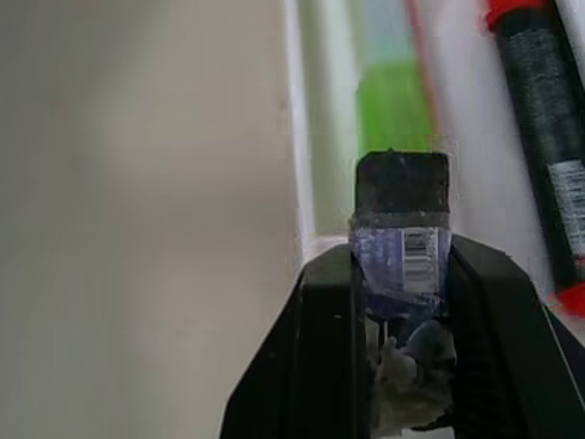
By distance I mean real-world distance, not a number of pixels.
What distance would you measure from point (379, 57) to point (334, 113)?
2.3 cm

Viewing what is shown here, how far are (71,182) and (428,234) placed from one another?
12.7 cm

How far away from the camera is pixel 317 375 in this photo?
6.5 centimetres

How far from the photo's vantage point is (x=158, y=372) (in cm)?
16.0

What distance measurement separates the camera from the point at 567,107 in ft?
0.55

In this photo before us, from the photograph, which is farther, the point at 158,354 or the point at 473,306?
the point at 158,354

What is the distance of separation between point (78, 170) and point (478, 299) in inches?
5.60

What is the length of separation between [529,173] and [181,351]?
10.9 cm

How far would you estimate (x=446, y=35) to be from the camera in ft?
0.63

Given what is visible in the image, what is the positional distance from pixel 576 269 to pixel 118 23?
0.525 feet

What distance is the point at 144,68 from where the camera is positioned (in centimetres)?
19.4

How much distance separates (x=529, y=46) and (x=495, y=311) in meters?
0.13

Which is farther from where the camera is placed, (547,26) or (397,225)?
(547,26)

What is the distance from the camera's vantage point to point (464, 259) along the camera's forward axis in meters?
0.08

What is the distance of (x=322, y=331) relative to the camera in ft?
0.23

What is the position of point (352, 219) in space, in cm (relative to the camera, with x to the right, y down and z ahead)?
(1.0, 0.0, 9.3)

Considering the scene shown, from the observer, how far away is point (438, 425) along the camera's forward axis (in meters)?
0.08

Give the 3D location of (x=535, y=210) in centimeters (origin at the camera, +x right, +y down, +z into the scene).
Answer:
(7.0, -0.3, 16.7)

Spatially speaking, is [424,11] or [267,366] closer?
[267,366]

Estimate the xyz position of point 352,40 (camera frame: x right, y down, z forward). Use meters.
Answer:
(0.019, -0.055, 0.183)

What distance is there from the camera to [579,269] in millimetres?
152
